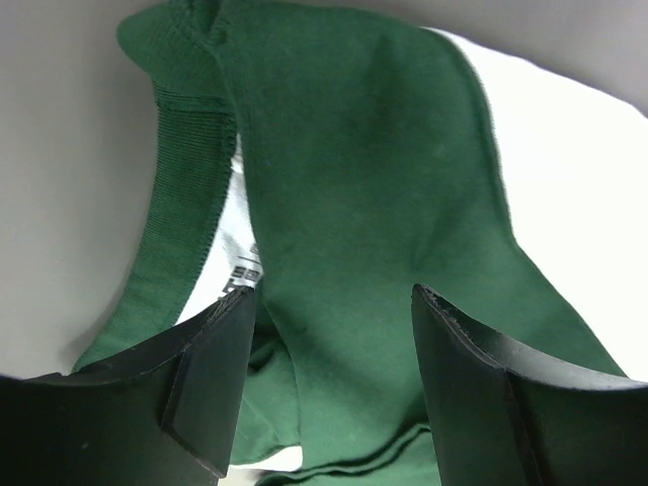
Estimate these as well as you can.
how far between the surface at (349, 221) and the surface at (580, 402)
Answer in mm. No need to be exact. Say it as you would aloud.

ninety-eight millimetres

Let me know whether the surface at (299, 323) is farther from the camera than 110 millimetres. (yes/no)

yes

In the actual world, the surface at (404, 167) is how far from the surface at (299, 323)? Answer in mm. No need to be exact. Say it as you would aloud.

seventy-five millimetres

Find the depth of the surface at (610, 56). Answer in mm. No need to be exact. Say it as you would aloud.

one hundred twenty-five millimetres

Determine whether the surface at (412, 297) is located at a distance greater than 200 millimetres from the camera. (yes/no)

no

Depth estimate for the surface at (212, 351), please. Answer in mm. No need to be exact. Say it as you would aloud.

one hundred millimetres

Tell me the distance from the viewpoint to the surface at (404, 167). Answer in mm. No need to be exact. Say it as you would aloud.

one hundred twenty-seven millimetres

the depth at the surface at (349, 221)? Answer in mm. No need to be exact. Say it as you would aloud.

one hundred thirty-eight millimetres

